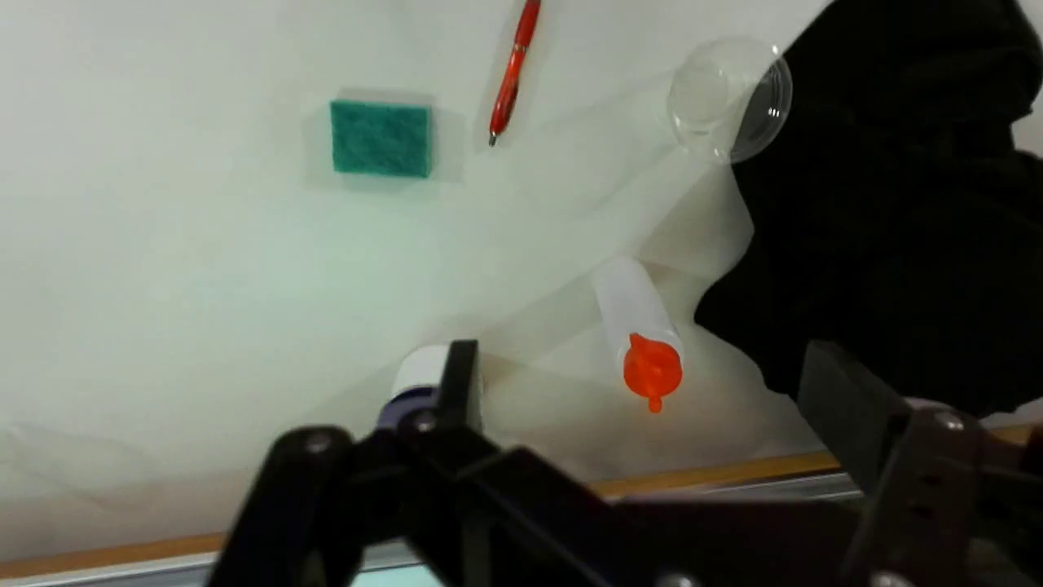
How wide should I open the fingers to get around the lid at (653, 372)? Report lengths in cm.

3.9

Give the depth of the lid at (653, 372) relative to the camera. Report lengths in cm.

40.7

